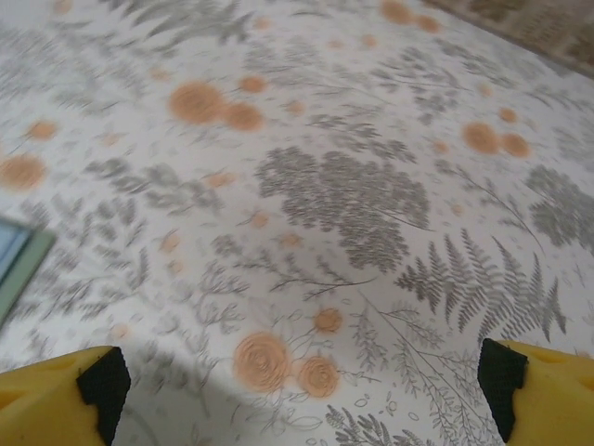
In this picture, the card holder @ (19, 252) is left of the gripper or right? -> left
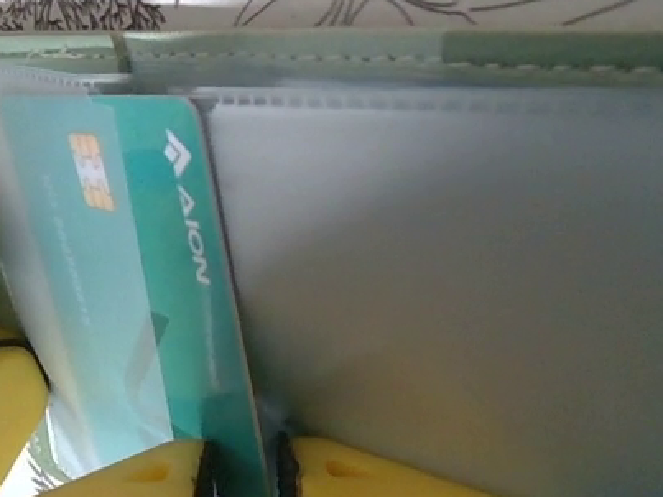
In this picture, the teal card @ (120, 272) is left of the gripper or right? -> left
